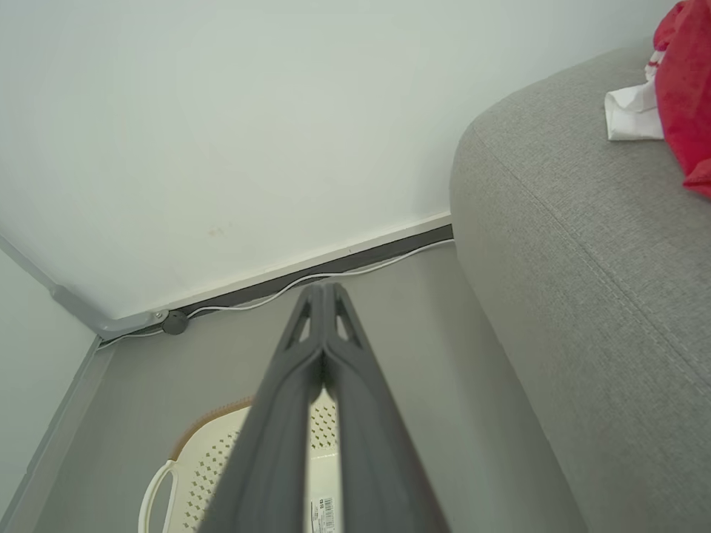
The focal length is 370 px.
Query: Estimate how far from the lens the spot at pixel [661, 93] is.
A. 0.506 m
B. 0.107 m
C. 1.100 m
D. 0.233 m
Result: D.
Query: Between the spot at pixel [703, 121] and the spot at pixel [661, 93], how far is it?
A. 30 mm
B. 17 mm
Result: A.
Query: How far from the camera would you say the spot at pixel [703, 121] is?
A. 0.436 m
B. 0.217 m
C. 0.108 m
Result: B.
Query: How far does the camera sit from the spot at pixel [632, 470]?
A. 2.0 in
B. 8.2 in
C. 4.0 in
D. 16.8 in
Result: B.
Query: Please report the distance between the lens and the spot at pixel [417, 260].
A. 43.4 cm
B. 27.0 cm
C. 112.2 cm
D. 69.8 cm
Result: D.
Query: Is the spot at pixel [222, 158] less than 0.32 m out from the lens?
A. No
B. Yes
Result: A.
